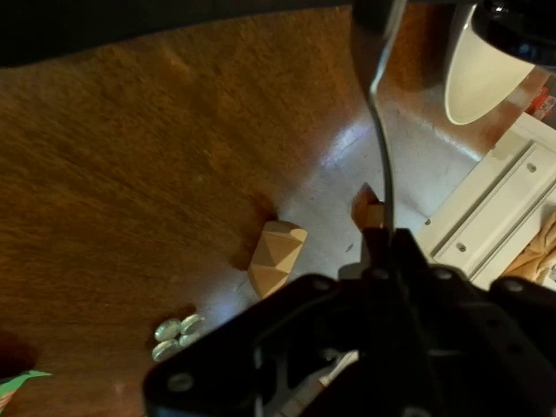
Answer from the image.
Of the spot at [455, 214] and the spot at [152, 117], the one with the larger depth is the spot at [455, 214].
Of the spot at [318, 223] and the spot at [381, 86], the one with the larger depth is the spot at [318, 223].
Of the spot at [138, 366] and the spot at [81, 102], the one with the larger depth is the spot at [138, 366].
